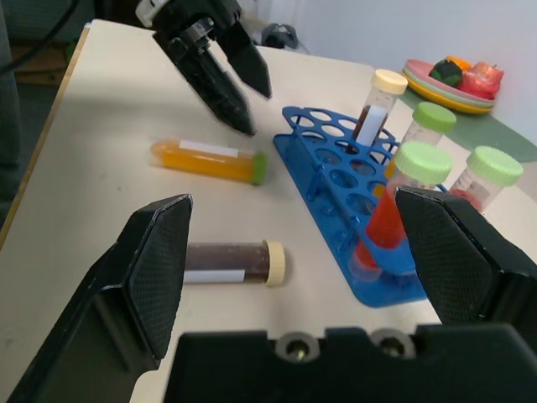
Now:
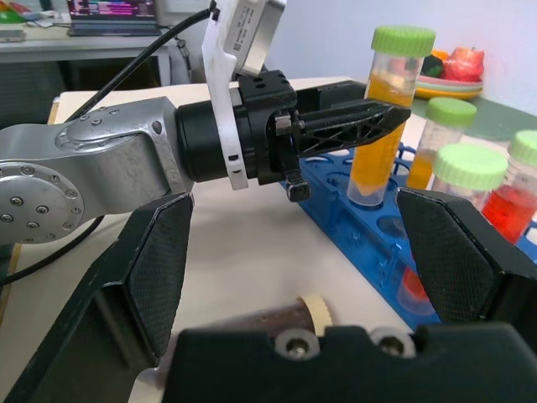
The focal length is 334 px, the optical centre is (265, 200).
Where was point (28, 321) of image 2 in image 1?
[40, 211]
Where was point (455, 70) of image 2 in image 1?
[471, 83]
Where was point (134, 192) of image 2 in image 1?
[148, 123]
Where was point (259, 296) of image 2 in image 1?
[233, 236]
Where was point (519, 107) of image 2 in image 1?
[521, 132]
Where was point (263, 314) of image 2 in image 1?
[231, 247]
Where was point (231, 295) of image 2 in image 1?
[210, 230]
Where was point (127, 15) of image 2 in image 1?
out of view
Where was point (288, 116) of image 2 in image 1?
moved
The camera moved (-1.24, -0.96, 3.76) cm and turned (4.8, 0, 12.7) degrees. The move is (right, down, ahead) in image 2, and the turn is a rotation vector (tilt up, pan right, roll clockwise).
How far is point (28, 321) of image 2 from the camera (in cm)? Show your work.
Match in image 1: (40, 211)
Lens distortion: small
Corrected for the turn = (40, 211) rotated by (-4.8, 0, -12.7) degrees = (48, 289)
Parallax in y = 289 - 321 = -32 px
Pixels from centre = 289 - 200 = 89 px
Depth = (focal length × move down - pixels from centre × move ahead) / parallax = (334 × (-0.96) - 89 × 3.76) / (-32) = (-320.64 - 334.64) / (-32) = -655.28 / (-32) = 20.5 cm
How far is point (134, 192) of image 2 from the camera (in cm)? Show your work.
Match in image 1: (148, 123)
Lens distortion: small
Corrected for the turn = (148, 123) rotated by (-4.8, 0, -12.7) degrees = (139, 179)
Parallax in y = 179 - 192 = -13 px
Pixels from centre = 179 - 200 = -21 px
Depth = (focal length × move down - pixels from centre × move ahead) / parallax = (334 × (-0.96) - (-21) × 3.76) / (-13) = (-320.64 - (-78.96)) / (-13) = -241.68 / (-13) = 18.6 cm
